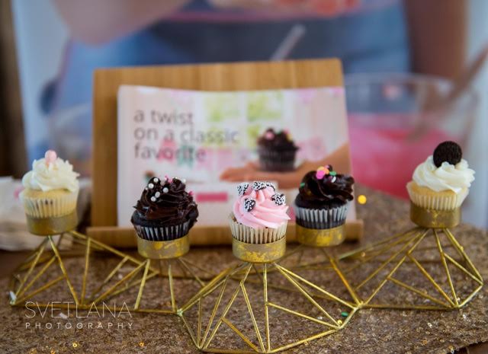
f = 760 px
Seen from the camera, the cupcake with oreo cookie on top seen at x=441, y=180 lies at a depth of 0.619m.
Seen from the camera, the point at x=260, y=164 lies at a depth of 0.786m.
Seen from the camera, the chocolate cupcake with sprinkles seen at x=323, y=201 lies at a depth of 0.625m.
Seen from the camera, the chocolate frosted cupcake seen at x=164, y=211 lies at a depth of 0.598m.
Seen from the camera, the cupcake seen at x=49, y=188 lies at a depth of 0.639m.
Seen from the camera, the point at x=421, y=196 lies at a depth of 0.633m.
